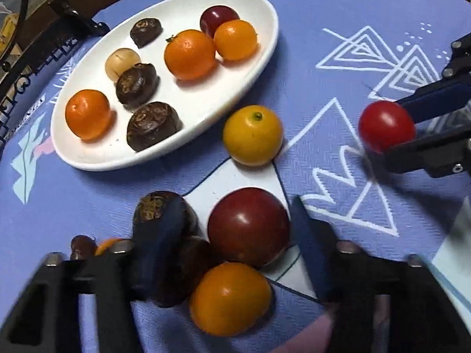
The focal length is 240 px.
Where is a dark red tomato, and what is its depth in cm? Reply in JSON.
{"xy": [248, 226], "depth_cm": 10.2}
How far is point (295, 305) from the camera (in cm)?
10.1
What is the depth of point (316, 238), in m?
0.08
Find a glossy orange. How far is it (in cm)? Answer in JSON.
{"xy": [231, 298], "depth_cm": 8.7}
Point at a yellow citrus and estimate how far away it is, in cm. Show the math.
Location: (252, 135)
Endpoints: (222, 136), (283, 136)
Span in the image = 283 - 222 = 61 px
Actual span ≈ 3.5 cm
Distance = focal length · actual span / span in the image = 240 · 3.5 / 61 = 13.8 cm
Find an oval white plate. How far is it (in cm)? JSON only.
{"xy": [265, 13], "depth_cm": 19.8}
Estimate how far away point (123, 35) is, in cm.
28.5
